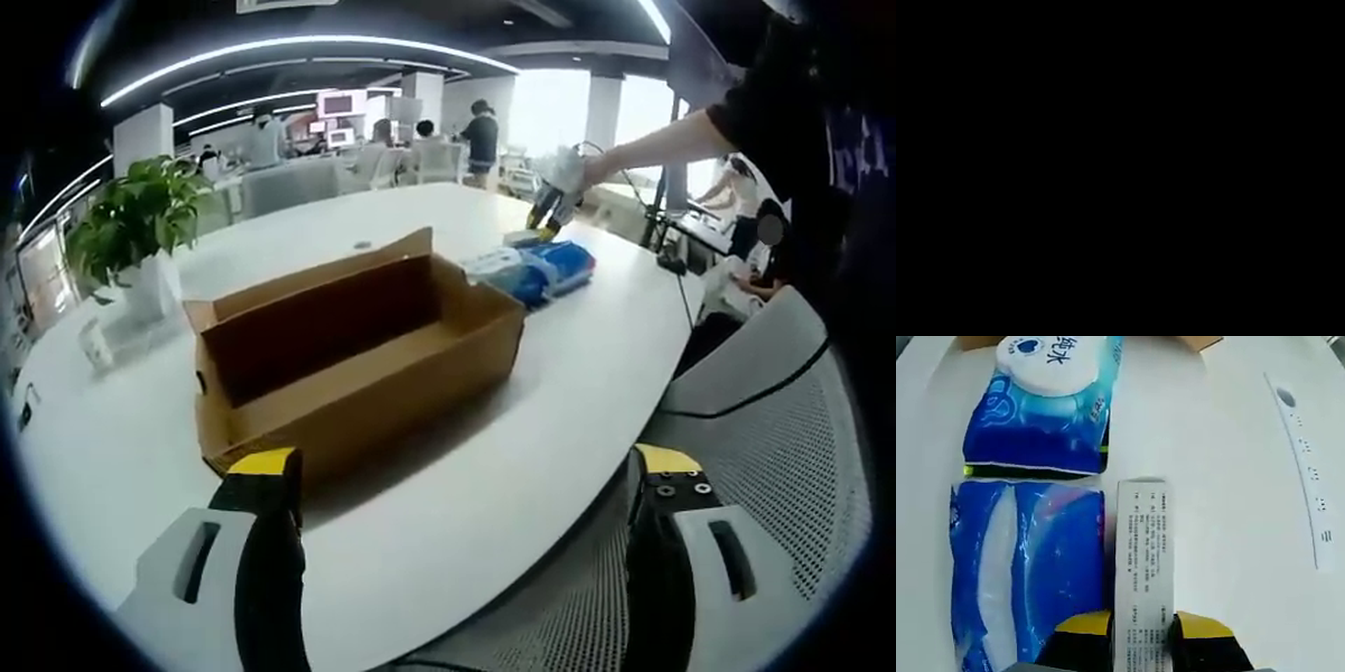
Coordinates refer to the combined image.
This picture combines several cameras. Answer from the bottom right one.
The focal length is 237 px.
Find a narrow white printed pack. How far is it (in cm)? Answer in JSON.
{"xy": [1142, 550], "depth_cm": 11.2}
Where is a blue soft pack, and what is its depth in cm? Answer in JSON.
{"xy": [1027, 572], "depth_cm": 9.4}
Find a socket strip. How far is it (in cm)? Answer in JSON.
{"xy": [1301, 466], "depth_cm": 25.6}
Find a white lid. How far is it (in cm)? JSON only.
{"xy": [1050, 387], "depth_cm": 11.4}
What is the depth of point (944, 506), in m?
0.14
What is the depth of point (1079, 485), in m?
0.17
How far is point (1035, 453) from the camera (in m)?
0.13
